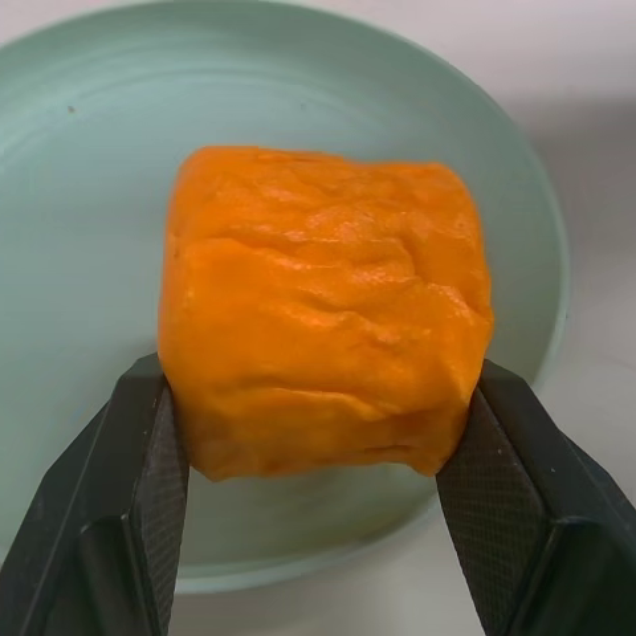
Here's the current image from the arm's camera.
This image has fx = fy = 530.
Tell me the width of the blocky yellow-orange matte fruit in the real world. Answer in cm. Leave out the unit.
5.1
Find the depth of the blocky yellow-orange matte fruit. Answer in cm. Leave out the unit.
7.7
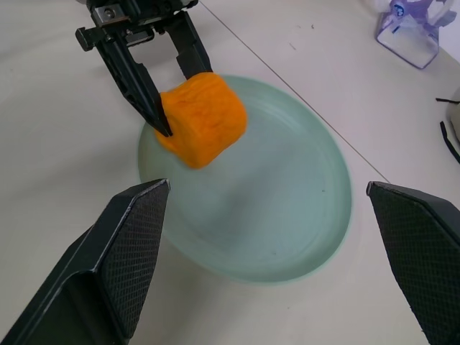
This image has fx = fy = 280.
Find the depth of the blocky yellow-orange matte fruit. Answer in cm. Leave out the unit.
20.0
